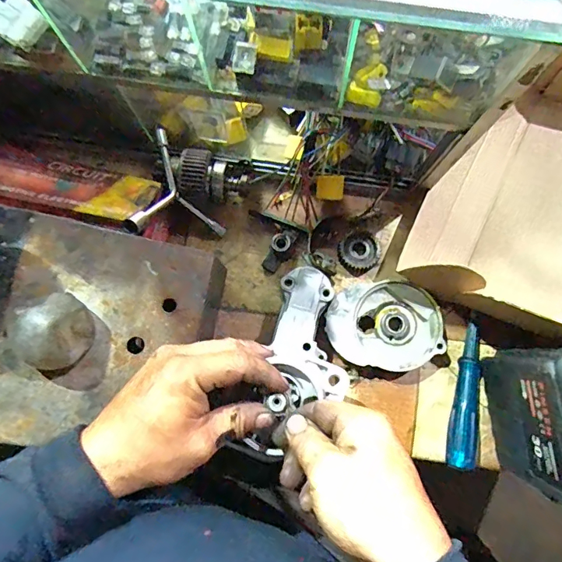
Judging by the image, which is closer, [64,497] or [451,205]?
[64,497]

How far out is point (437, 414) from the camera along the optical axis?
0.438 metres

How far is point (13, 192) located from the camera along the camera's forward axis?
0.410 m

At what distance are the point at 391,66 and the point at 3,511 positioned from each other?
38.9 centimetres

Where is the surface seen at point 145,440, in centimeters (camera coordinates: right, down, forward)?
(-8.8, 10.3, 28.1)

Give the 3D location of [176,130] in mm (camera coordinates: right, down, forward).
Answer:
(-114, -164, 476)

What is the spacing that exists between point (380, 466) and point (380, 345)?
0.579 feet

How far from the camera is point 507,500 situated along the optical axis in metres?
1.177

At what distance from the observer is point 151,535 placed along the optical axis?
27.6 cm

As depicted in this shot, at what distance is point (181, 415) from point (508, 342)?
13.06 inches

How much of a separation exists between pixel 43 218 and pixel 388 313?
1.062 feet

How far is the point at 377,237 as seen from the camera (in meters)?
0.476

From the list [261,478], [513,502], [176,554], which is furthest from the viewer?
[513,502]

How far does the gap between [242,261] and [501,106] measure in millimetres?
278

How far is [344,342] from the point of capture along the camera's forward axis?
427mm

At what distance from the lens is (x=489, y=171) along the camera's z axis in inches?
18.40

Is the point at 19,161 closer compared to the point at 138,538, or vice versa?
the point at 138,538

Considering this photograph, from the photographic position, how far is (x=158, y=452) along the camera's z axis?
28.3 centimetres

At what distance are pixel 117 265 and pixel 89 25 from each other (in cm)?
18.5

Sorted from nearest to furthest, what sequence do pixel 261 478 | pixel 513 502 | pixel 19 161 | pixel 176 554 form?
pixel 176 554 → pixel 19 161 → pixel 261 478 → pixel 513 502

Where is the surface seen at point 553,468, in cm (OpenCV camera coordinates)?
(20.5, 14.2, 32.9)

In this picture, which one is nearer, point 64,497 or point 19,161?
point 64,497

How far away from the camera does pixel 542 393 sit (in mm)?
334
